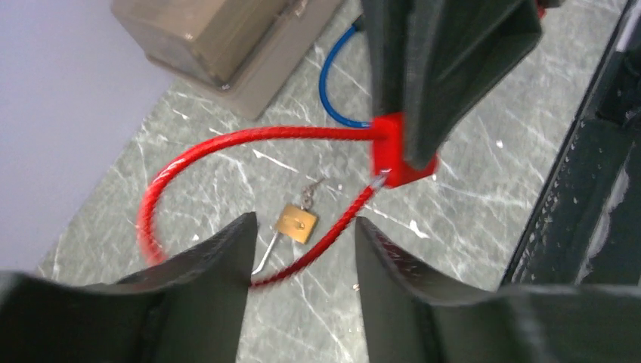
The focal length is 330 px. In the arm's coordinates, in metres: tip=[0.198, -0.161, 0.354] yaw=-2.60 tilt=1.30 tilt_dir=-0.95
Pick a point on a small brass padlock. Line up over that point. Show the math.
Small brass padlock: pixel (297, 221)
Where the gripper would land: (382, 289)
Gap right in the picture ≈ -0.122 m
Gap up in the picture ≈ 0.100 m
Picture right, in the arm's axes = (cos(yaw), sin(yaw)) = (cos(-2.60), sin(-2.60)) = (-0.857, -0.516)
Picture up, in the arm's axes = (-sin(yaw), cos(yaw)) = (0.516, -0.857)
Move = gap right × picture right + gap up × picture up = -0.122 × (-0.857, -0.516) + 0.100 × (0.516, -0.857) = (0.156, -0.023) m
Target = tip + move = (0.198, -0.161) + (0.156, -0.023) = (0.354, -0.184) m
Distance to move = √(0.156² + (-0.023)²) = 0.158 m
Lined up before moving (within 0.02 m)? 0.158 ≥ 0.02, so no
